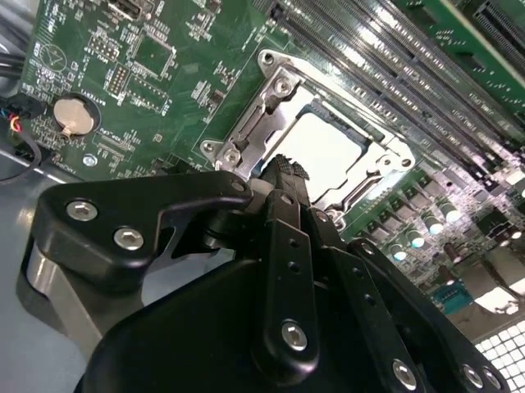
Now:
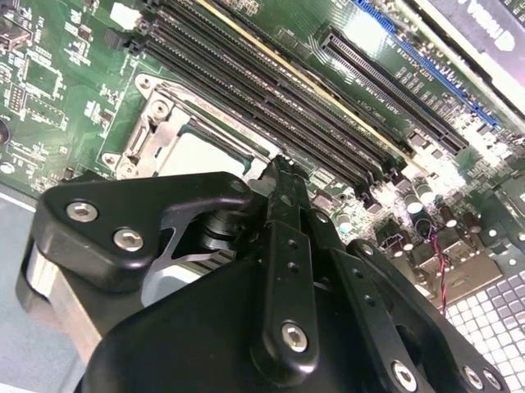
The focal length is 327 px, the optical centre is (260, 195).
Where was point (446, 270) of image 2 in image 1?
out of view
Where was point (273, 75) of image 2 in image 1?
[411, 48]
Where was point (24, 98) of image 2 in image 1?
[127, 79]
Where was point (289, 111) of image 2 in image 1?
[418, 88]
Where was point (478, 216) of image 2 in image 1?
out of view
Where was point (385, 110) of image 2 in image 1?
[515, 86]
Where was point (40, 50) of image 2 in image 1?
[158, 24]
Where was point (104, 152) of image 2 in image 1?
[203, 139]
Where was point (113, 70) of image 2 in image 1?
[235, 46]
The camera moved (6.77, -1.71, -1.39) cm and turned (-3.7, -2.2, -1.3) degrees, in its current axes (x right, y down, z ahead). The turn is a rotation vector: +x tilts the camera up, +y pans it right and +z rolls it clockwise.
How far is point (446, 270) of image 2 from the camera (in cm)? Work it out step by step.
Match in image 1: out of view, so can't triangulate
Depth by eye ≈ 20.6 cm
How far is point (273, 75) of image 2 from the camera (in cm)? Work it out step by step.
Match in image 1: (411, 48)
Lens distortion: small
Without the rotation = (411, 48) rotated by (3.7, 2.2, 1.3) degrees = (435, 22)
Disparity in x = 435 − 273 = 162 px
Pixels from centre = 435 − 260 = 175 px
Depth = (focal length × move right − pixels from centre × move ahead) ÷ disparity = (327 × 6.77 − 175 × (-1.39)) ÷ 162 = (2213.79 − (-243.25)) ÷ 162 = 2457.04 ÷ 162 = 15.2 cm
